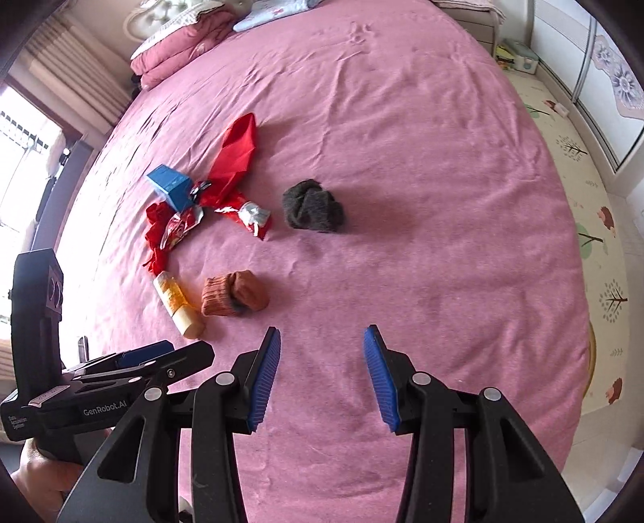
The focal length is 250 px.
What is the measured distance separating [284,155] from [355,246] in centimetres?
19.2

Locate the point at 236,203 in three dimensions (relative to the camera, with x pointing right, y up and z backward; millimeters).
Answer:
(-116, 92, -318)

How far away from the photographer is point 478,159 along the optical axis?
0.252m

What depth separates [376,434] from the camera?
20.0cm

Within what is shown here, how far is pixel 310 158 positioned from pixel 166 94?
1.065 m

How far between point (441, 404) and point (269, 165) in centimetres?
36.9

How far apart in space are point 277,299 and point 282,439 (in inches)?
6.43

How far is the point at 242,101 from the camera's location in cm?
45.0

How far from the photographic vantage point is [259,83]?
1.504ft

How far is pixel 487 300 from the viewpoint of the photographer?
209 millimetres

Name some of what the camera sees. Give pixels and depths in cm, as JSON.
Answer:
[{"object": "larger red cloth", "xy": [238, 149], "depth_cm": 37.8}, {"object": "balled dark grey sock", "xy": [313, 204], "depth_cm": 24.6}, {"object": "blue cardboard carton", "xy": [171, 186], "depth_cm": 32.9}, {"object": "orange-and-cream plastic bottle", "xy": [176, 303], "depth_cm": 29.8}, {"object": "red foil snack wrapper", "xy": [181, 229], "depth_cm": 35.5}, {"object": "pink wrinkled sheet", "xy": [402, 161], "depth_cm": 28.2}]

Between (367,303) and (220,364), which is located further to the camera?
(220,364)

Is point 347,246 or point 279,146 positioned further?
point 279,146

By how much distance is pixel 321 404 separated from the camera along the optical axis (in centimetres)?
22.7

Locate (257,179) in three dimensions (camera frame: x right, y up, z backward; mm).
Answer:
(-95, 138, -348)

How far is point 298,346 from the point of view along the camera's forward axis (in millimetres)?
252

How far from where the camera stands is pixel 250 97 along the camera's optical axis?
1.457 ft

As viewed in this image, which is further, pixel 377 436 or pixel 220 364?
pixel 220 364
